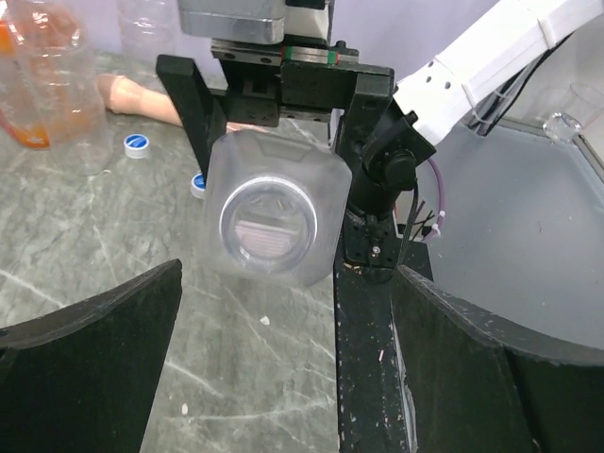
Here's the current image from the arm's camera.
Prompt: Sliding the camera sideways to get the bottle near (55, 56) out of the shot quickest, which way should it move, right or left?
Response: right

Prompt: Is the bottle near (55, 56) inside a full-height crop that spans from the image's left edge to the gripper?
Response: yes

